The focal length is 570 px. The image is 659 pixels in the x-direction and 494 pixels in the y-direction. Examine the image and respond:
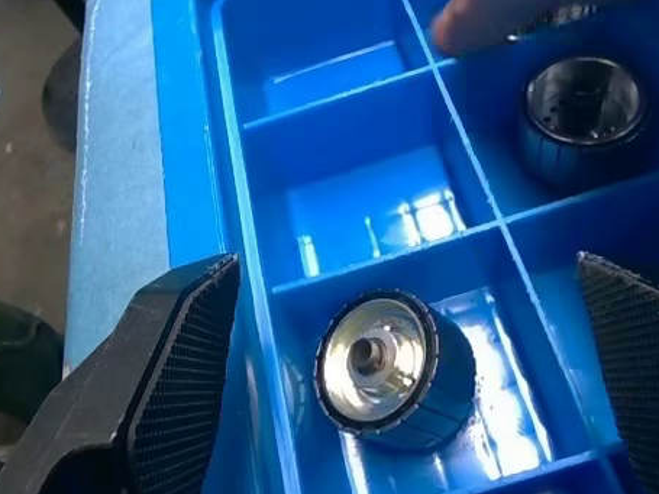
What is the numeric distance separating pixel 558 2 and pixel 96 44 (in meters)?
0.201

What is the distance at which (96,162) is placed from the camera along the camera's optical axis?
0.214 metres

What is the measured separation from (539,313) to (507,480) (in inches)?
1.34

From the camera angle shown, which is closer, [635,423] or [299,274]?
[635,423]

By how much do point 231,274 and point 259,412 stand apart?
0.100 ft

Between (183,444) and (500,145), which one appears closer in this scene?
(183,444)

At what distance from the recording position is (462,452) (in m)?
0.140

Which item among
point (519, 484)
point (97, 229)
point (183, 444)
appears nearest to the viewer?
point (183, 444)

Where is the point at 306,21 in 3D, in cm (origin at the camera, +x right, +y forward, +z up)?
(-0.8, 18.2, 7.4)

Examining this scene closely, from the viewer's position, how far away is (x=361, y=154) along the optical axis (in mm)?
172

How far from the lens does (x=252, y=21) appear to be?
0.579 feet

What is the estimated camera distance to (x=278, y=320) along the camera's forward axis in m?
0.130

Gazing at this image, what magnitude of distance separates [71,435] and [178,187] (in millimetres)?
82

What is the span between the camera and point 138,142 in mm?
213

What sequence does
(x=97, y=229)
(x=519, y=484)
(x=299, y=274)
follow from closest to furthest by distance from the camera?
(x=519, y=484) → (x=299, y=274) → (x=97, y=229)

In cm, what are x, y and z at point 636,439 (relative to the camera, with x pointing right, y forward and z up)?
(4.5, 8.5, -2.8)

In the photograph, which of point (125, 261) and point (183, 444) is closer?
point (183, 444)

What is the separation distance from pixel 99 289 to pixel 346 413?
4.07 inches

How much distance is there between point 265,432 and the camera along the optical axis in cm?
11.0

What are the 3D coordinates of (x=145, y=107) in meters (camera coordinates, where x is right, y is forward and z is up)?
(-0.072, 0.220, 0.054)

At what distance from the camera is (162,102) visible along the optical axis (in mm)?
147

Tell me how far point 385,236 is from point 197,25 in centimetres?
8.0

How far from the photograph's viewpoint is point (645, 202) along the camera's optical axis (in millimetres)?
133
